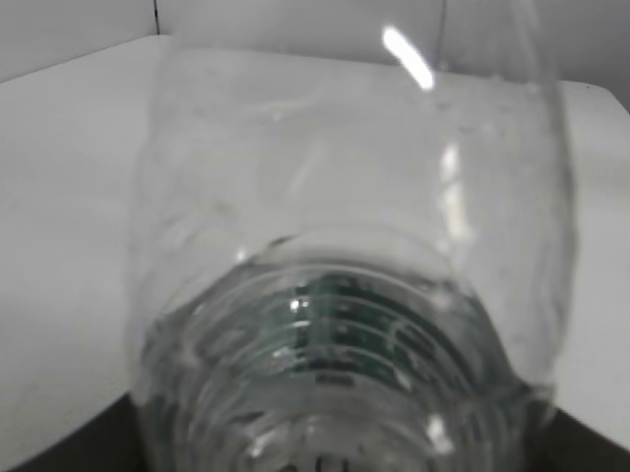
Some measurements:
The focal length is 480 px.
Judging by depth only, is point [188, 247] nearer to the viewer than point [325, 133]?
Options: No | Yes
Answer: Yes
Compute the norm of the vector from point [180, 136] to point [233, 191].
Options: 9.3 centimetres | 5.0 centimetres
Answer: 9.3 centimetres
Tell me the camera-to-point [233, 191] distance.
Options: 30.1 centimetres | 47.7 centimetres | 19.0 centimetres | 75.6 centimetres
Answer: 30.1 centimetres
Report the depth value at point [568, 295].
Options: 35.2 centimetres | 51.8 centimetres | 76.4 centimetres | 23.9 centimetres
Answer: 23.9 centimetres
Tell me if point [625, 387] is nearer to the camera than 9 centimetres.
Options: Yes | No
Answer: No
